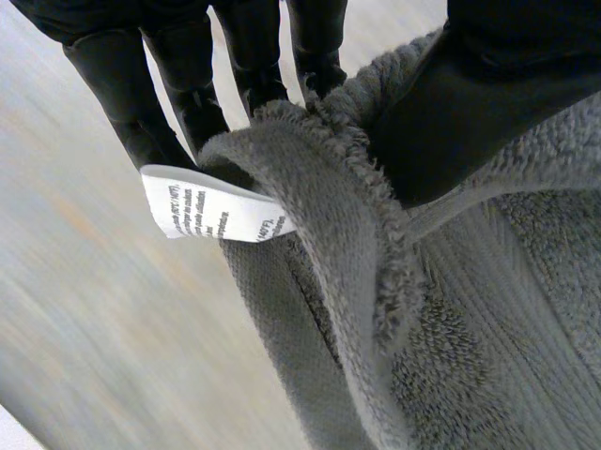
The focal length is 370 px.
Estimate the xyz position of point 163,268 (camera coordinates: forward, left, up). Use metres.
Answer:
(0.513, 0.192, -0.057)

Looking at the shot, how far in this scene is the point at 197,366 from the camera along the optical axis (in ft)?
1.651

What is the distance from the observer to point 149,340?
500 millimetres

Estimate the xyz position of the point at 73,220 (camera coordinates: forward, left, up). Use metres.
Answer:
(0.507, 0.316, 0.010)

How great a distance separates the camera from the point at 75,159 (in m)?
0.517

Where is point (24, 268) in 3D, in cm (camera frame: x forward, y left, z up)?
(49.4, 37.4, -5.5)

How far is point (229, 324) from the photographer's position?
0.514m

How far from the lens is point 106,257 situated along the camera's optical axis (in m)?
0.506

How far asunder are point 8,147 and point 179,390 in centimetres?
41.2

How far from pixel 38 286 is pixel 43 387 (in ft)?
0.436

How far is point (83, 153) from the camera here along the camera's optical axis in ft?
1.702

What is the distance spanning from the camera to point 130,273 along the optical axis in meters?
0.508

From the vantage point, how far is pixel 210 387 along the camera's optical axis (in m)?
0.502

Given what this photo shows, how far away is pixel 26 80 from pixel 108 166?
0.558ft

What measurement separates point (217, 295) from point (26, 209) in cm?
28.7

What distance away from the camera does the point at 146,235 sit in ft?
1.691

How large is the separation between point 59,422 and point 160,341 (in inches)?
6.26

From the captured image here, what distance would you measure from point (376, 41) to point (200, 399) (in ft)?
1.978
